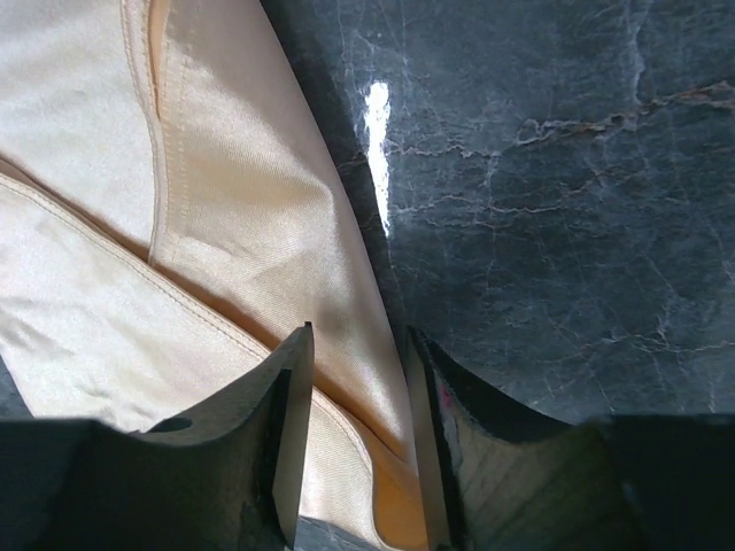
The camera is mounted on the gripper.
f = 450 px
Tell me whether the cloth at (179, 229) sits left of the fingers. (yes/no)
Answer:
yes
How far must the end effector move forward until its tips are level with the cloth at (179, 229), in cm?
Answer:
The cloth at (179, 229) is 4.4 cm ahead.
